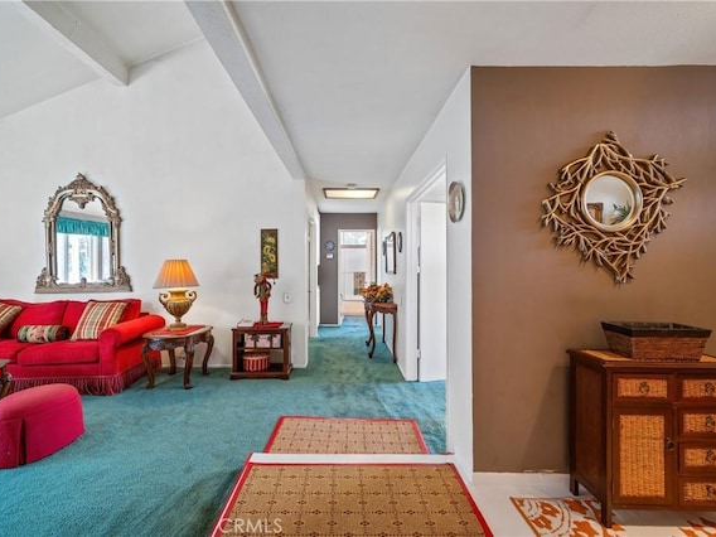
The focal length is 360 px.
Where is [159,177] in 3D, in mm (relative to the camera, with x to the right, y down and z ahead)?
(-2466, -1131, 4345)

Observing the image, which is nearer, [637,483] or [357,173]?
[637,483]

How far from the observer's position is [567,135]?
6.61 feet

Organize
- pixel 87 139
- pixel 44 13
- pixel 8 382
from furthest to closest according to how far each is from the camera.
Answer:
pixel 87 139 → pixel 44 13 → pixel 8 382

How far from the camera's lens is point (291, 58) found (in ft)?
6.34

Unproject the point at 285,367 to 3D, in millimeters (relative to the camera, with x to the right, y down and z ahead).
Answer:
(-808, 1094, 3931)

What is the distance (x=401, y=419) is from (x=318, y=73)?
2.58 meters

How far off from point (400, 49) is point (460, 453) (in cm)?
228

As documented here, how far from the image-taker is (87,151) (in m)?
4.31

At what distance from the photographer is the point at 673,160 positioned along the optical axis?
203 centimetres

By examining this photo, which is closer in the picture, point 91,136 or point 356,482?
point 356,482

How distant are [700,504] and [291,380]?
319 centimetres

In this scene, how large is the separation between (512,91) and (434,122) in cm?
79

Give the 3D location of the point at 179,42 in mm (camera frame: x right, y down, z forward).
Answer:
(-2183, -2759, 4290)

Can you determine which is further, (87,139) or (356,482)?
(87,139)

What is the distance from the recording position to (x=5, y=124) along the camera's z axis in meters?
4.26

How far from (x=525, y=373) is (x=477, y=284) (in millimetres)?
561

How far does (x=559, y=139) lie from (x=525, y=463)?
179cm

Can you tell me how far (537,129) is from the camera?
6.60ft

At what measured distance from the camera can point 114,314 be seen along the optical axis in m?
3.80

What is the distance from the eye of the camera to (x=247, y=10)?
1570 mm

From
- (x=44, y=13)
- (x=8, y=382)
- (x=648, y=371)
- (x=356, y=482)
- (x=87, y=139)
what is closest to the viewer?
(x=648, y=371)

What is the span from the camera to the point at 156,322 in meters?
4.10
